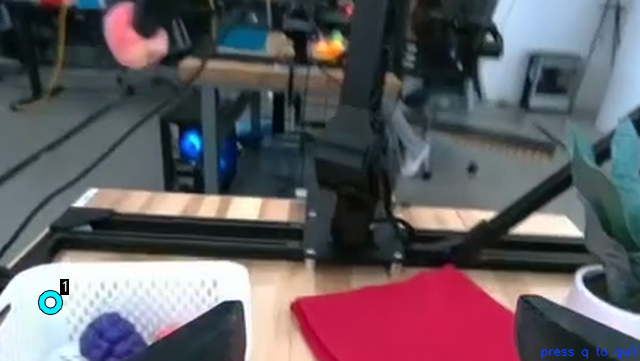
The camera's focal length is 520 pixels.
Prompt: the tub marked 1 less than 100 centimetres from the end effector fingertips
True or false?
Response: True

